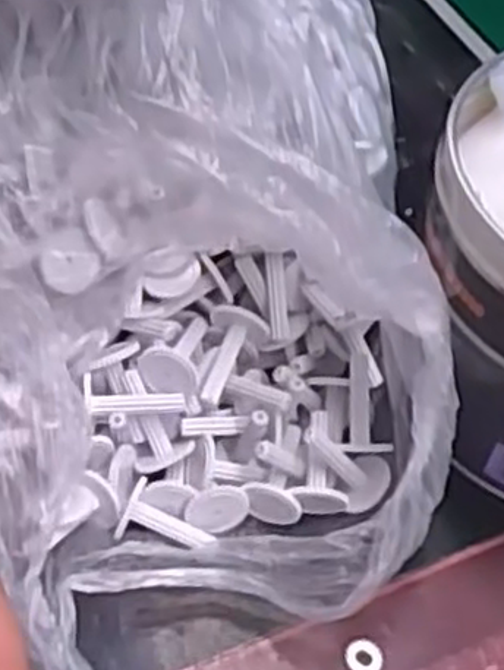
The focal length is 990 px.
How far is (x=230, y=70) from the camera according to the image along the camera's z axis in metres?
0.278

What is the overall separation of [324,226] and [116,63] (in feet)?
0.245

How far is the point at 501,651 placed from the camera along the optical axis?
303 mm

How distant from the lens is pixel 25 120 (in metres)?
0.282

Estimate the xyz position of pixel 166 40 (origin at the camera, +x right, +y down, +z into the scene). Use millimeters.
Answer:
(-24, -84, 276)

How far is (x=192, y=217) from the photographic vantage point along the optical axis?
30.4 centimetres

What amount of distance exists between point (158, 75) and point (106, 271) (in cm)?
6.4

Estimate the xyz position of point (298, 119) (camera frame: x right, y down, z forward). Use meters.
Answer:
(0.013, -0.063, 0.284)

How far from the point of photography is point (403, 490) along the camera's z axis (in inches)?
10.85

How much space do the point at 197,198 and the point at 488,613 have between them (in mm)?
155

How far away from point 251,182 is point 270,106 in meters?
0.027

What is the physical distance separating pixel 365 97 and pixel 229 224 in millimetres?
68

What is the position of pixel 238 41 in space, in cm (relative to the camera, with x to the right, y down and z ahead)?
(-0.4, -8.5, 28.2)

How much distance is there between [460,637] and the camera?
0.999 feet

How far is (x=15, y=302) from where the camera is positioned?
29.4cm

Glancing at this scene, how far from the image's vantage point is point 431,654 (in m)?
0.301

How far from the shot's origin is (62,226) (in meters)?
0.304

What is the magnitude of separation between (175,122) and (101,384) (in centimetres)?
9.1
